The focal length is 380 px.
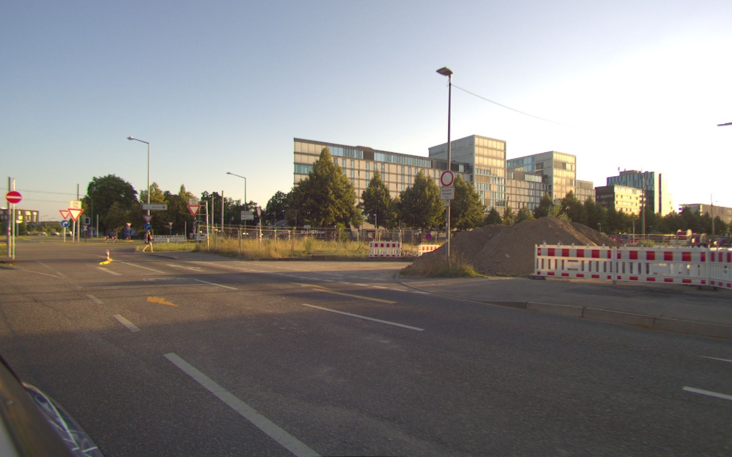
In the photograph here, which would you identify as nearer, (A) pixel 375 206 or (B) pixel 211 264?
(B) pixel 211 264

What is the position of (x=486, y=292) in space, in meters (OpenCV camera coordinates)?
(3.09, 1.56, 9.34)

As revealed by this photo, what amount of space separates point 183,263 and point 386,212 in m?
46.0

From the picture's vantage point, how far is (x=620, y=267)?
46.0ft

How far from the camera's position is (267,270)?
16499 millimetres

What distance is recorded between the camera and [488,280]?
1142 centimetres

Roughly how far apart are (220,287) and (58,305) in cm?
346

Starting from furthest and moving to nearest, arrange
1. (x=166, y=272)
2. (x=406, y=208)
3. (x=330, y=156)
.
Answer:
(x=406, y=208), (x=330, y=156), (x=166, y=272)

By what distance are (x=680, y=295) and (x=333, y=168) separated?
53603 mm

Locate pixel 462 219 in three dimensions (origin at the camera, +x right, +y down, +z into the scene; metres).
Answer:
(19.50, -1.52, 72.69)

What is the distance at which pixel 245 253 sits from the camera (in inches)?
909

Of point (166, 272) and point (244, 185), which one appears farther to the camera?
point (244, 185)

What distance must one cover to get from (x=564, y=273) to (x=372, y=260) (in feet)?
44.8

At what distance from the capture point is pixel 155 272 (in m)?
14.9

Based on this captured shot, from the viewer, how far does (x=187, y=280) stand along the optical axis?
1216 cm

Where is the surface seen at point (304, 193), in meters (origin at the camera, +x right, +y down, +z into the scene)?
(-8.43, -4.93, 57.50)

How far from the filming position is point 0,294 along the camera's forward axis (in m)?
9.03

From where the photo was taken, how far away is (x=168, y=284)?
10.9 metres

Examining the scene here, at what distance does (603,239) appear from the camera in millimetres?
17750

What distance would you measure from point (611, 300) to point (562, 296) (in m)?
0.95

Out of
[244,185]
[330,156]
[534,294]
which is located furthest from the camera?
[330,156]

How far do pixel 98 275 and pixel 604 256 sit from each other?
16773mm
